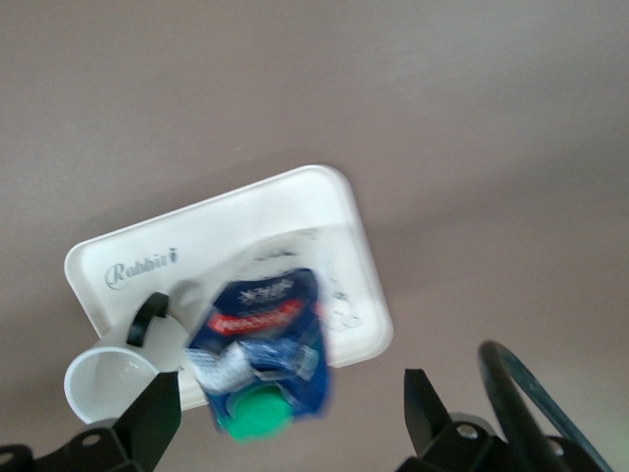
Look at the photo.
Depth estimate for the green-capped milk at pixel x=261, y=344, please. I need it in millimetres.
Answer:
about 214 millimetres
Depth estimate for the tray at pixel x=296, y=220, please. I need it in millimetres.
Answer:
about 381 millimetres
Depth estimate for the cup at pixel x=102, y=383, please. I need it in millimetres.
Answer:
about 373 millimetres
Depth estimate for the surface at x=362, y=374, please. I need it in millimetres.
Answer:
about 445 millimetres
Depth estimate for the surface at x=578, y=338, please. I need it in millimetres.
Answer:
about 430 millimetres
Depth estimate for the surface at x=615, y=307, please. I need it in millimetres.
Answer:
about 418 millimetres
